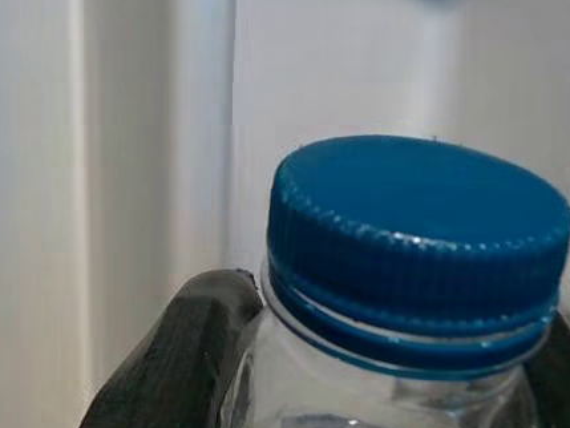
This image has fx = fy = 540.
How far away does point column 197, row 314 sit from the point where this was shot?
73 mm.
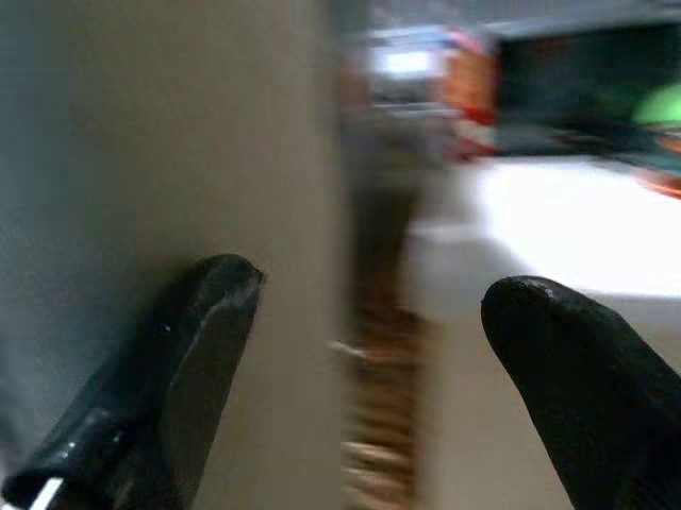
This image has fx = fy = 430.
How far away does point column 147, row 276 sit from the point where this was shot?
82 mm.
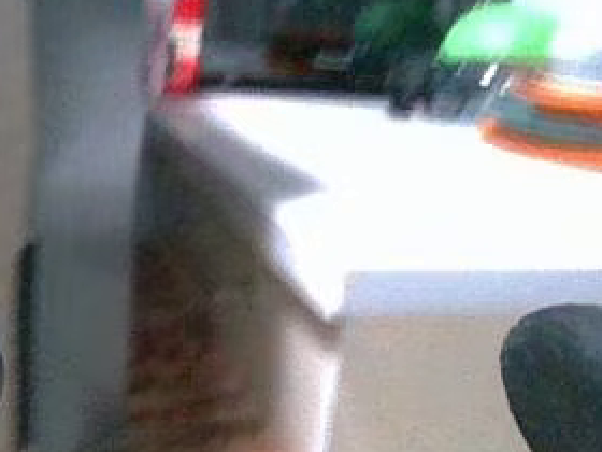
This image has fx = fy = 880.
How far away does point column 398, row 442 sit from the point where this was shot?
582 mm.
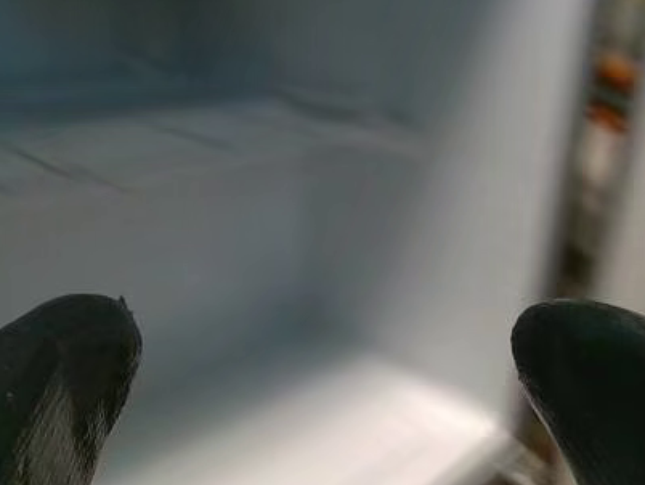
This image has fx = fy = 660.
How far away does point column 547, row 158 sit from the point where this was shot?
353 mm.
